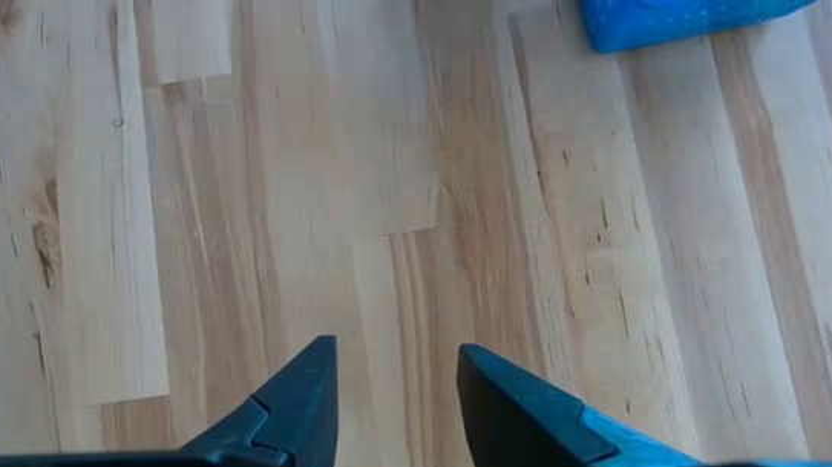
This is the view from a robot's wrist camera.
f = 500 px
Tell me how to nudge the arm so it's aiming right at the blue basket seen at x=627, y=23.

Roughly 9.1 centimetres right and 8.0 centimetres up.

Approach-axis distance from fingertips to the blue basket, please.

Estimated 11.9 centimetres.

